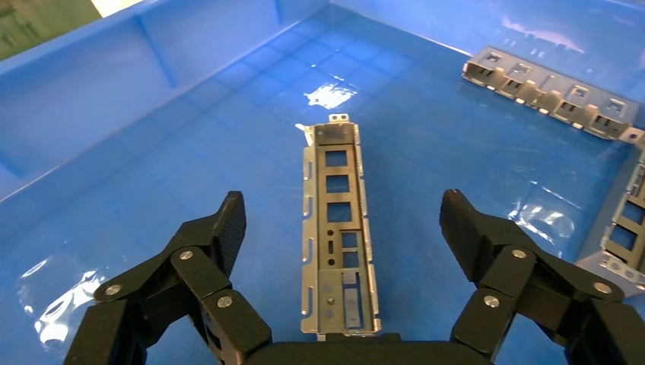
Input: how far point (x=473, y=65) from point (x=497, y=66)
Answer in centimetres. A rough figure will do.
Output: Roughly 2 centimetres in a straight line.
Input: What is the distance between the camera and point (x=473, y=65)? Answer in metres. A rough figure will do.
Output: 0.26 metres from the camera.
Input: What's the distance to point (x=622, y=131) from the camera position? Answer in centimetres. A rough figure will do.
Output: The camera is 22 centimetres from point (x=622, y=131).
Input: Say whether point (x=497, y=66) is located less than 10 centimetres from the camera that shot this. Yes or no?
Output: no
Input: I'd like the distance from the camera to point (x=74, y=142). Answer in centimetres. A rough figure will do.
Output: About 23 centimetres from the camera.
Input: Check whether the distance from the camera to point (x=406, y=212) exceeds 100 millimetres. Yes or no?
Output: yes
